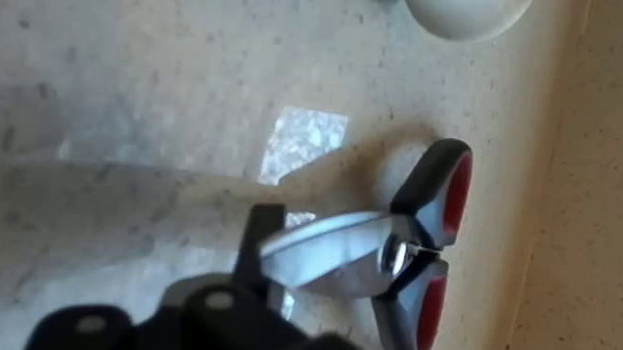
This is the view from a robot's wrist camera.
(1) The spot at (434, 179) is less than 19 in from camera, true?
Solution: yes
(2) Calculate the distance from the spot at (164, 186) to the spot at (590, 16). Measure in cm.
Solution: 50.9 cm
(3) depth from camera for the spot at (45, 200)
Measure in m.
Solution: 0.125 m
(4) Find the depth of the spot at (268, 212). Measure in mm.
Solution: 149 mm
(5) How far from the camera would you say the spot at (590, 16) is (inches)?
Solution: 22.5 in
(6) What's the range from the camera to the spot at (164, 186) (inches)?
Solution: 6.0 in
